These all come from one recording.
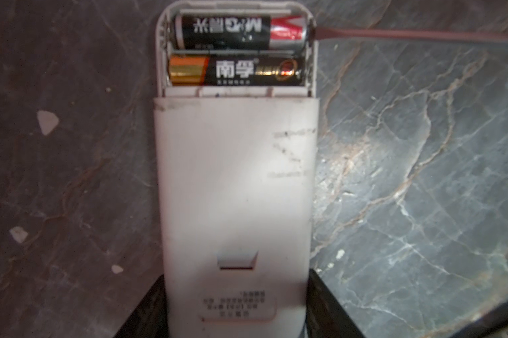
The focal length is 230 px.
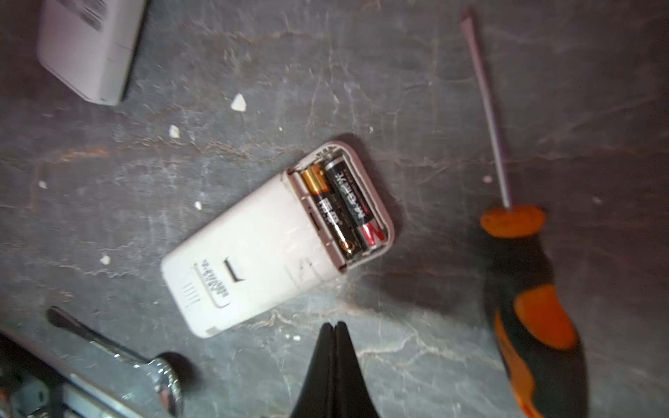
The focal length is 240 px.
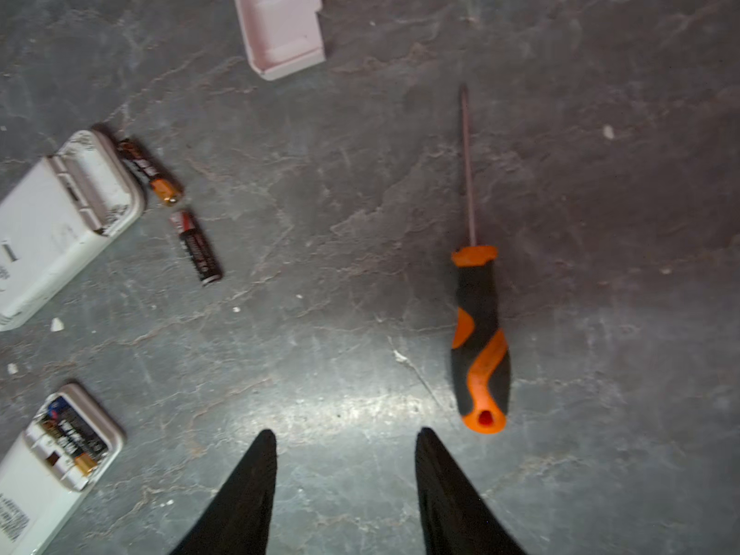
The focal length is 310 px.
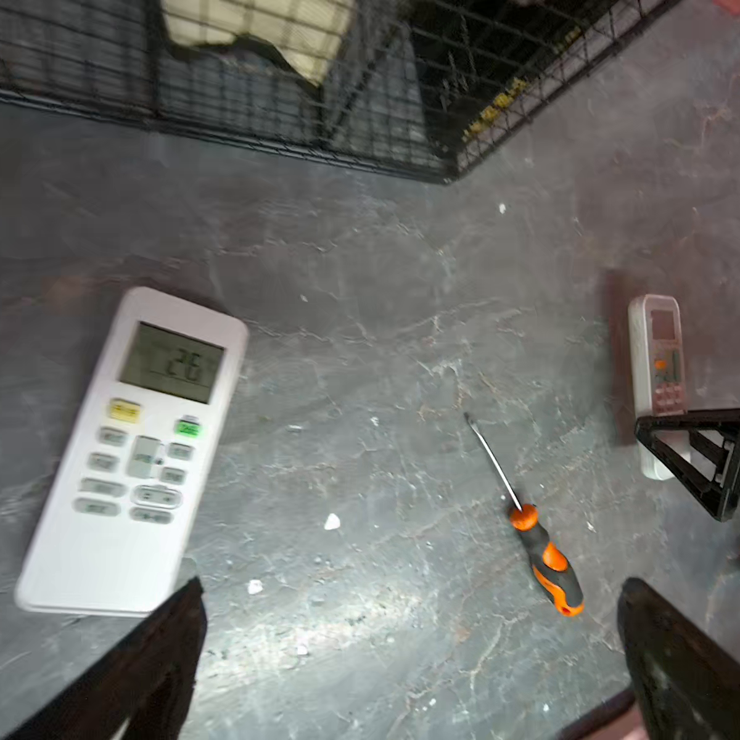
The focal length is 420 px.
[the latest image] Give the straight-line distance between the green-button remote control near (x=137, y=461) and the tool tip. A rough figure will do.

0.15 m

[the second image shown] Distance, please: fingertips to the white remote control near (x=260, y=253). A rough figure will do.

0.05 m

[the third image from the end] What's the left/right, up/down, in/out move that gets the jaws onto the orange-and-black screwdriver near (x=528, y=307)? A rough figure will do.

right 0.07 m, up 0.02 m, back 0.00 m

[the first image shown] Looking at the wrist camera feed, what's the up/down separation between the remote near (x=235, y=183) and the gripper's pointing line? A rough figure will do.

up 0.05 m

